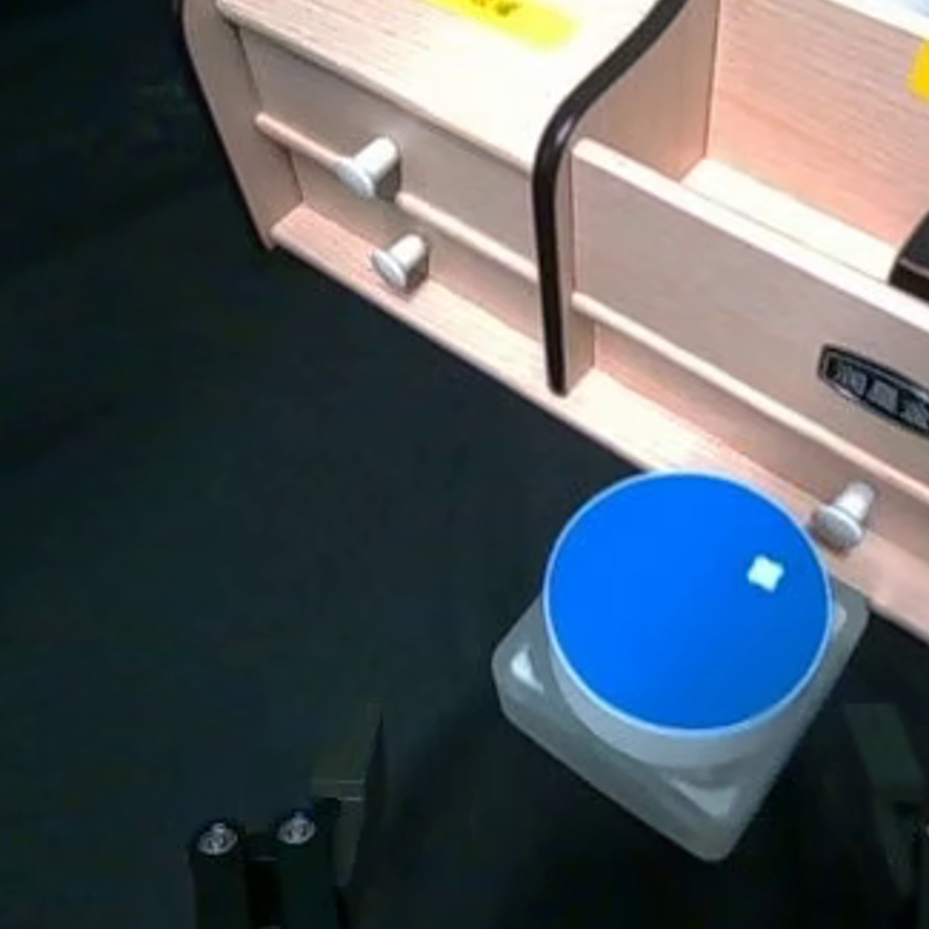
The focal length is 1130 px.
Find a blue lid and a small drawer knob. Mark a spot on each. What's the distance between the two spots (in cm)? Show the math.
Blue lid: pixel (690, 598), depth ≈ 21.0 cm
Small drawer knob: pixel (404, 261), depth ≈ 30.3 cm
Offset across the image ≈ 9.8 cm
Depth offset = 30.3 - 21.0 = 9.3 cm
Straight-line distance = √(offset across the image² + depth offset²) = √(9.8² + 9.3²) = 13.5 cm
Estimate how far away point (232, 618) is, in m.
0.271
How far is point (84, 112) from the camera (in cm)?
37.9
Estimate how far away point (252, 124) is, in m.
0.308
